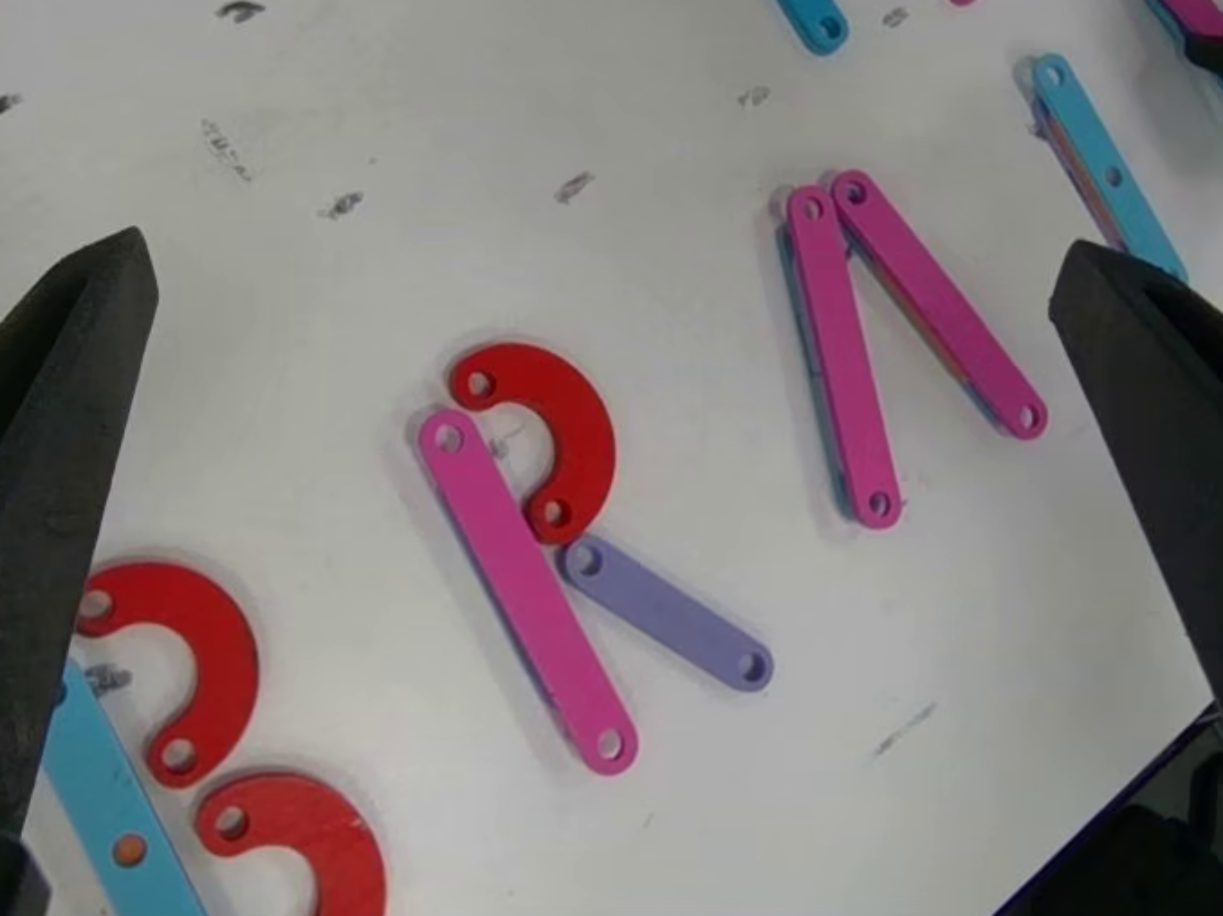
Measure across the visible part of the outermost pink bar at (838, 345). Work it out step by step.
Actual size ~ 12.9 cm
Edges: (804, 188), (878, 526)
Apparent size = sqrt((878 - 804)**2 + (526 - 188)**2) = 346 px
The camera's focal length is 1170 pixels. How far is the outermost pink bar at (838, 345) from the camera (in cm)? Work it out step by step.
Distance = focal length * actual size / apparent size = 1170 * 12.9 / 346 = 43.6 cm
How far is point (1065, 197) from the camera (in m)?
0.502
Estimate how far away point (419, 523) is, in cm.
38.4
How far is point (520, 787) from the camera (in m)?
0.377
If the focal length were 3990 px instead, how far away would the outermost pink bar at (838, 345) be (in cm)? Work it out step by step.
Distance = focal length * actual size / apparent size = 3990 * 12.9 / 346 = 148.8 cm
